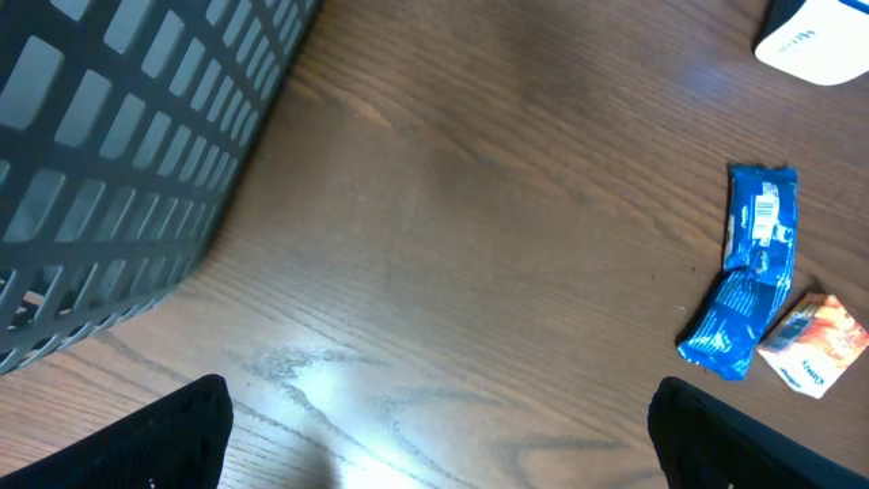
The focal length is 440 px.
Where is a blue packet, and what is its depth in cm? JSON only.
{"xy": [752, 290], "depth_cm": 37.0}
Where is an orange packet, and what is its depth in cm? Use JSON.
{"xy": [816, 341], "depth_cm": 36.3}
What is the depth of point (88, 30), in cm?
14.1
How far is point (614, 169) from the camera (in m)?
0.384
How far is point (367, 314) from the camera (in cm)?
36.2
